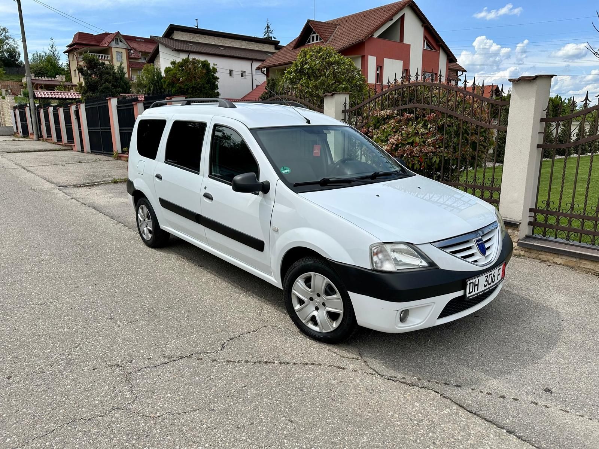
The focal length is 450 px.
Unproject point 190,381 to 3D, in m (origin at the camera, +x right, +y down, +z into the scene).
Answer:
(-0.75, 1.08, 3.10)

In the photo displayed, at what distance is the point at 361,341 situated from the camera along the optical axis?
143 inches

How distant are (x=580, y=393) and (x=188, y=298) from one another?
334 cm

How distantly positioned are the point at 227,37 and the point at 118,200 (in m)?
49.3

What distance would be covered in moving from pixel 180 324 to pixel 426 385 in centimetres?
209

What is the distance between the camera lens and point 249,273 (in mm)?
5078

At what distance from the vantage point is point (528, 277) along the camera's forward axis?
507 centimetres

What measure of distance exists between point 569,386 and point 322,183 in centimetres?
232

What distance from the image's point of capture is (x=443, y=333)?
3.76 m

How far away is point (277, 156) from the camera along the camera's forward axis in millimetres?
4008

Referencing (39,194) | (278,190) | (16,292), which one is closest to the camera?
(278,190)

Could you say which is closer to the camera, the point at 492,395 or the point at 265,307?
the point at 492,395

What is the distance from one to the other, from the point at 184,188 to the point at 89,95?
1806 inches

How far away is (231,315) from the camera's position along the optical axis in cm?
409

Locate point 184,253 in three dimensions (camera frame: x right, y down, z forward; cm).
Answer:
(-149, 38, 588)

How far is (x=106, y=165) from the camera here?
15242 millimetres

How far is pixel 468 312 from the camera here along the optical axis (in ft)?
11.2

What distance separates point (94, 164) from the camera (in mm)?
15469

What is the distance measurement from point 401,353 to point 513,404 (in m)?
0.84

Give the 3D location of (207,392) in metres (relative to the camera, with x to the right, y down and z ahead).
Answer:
(-0.61, 1.10, 2.97)

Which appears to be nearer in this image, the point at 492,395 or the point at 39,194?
the point at 492,395

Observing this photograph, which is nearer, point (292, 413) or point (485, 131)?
point (292, 413)

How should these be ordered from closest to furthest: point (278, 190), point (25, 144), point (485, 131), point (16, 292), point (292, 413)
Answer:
point (292, 413)
point (278, 190)
point (16, 292)
point (485, 131)
point (25, 144)
